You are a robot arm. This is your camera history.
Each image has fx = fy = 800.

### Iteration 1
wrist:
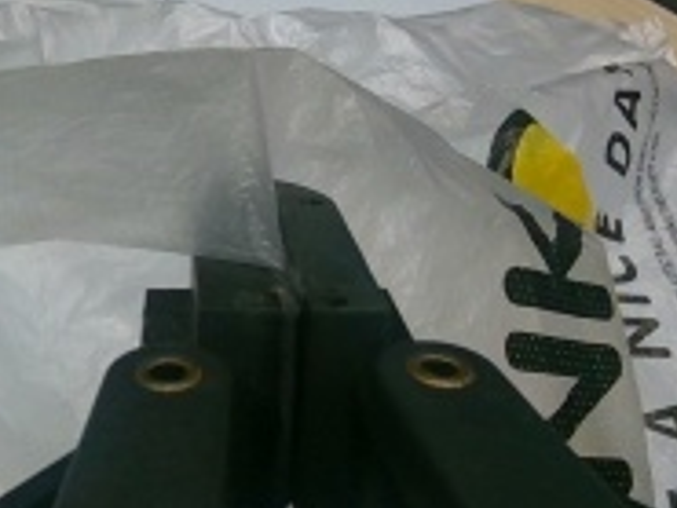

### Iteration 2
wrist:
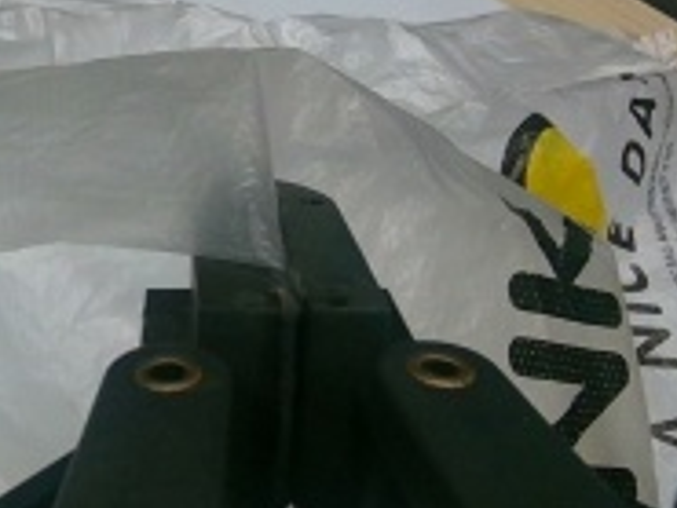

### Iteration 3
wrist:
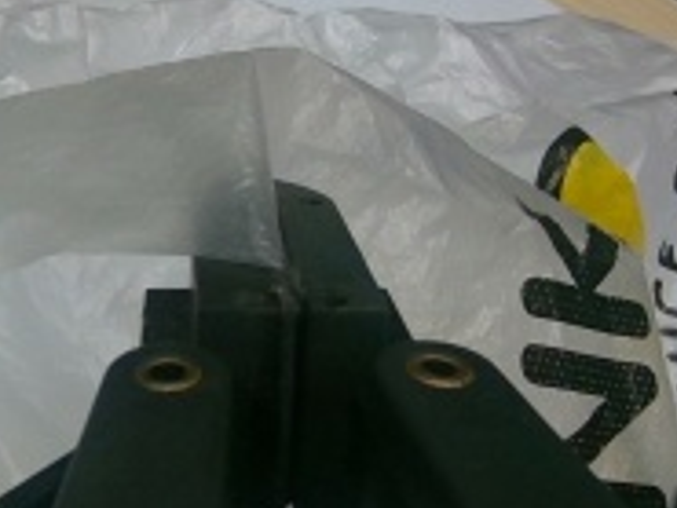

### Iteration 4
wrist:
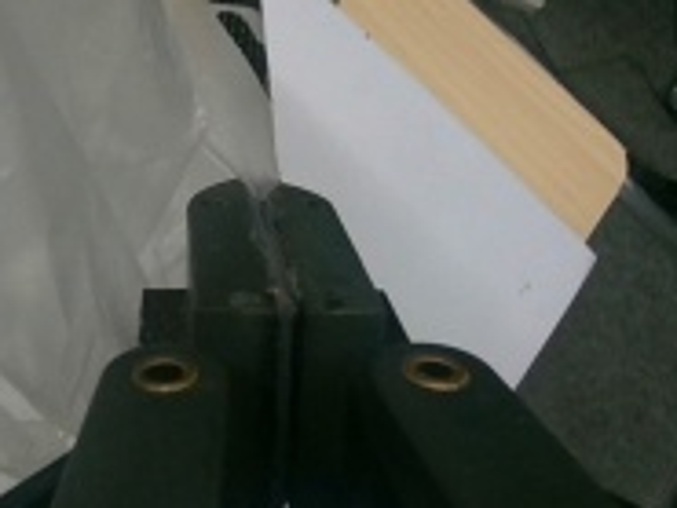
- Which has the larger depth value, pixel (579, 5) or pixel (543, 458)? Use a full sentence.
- Comparing pixel (543, 458) and pixel (579, 5), the more distant object is pixel (579, 5).
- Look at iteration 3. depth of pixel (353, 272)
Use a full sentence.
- The scene depth at pixel (353, 272) is 3.4 inches.
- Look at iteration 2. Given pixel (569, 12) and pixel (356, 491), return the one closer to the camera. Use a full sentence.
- Weighing pixel (569, 12) against pixel (356, 491) for camera distance, the nearer is pixel (356, 491).
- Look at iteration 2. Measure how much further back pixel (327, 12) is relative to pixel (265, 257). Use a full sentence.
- Seen from the camera, pixel (327, 12) lies further off than pixel (265, 257) by about 11.1 inches.
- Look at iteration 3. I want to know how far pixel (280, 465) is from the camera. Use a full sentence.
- Seen from the camera, pixel (280, 465) lies at a depth of 3.2 inches.
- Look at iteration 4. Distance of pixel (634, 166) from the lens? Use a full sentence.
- Seen from the camera, pixel (634, 166) lies at a depth of 56.1 inches.
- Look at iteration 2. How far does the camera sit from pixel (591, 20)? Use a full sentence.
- The range from the camera to pixel (591, 20) is 17.7 inches.
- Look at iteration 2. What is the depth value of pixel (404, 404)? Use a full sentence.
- Pixel (404, 404) lies at roughly 2.8 inches from the camera.
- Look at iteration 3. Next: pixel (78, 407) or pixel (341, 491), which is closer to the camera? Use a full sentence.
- Comparing pixel (78, 407) and pixel (341, 491), the smaller distance from the camera belongs to pixel (341, 491).
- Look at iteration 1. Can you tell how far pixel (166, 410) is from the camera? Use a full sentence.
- The camera sees pixel (166, 410) at a depth of 2.6 inches.
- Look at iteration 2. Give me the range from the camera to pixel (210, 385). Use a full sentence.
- The scene depth at pixel (210, 385) is 2.8 inches.
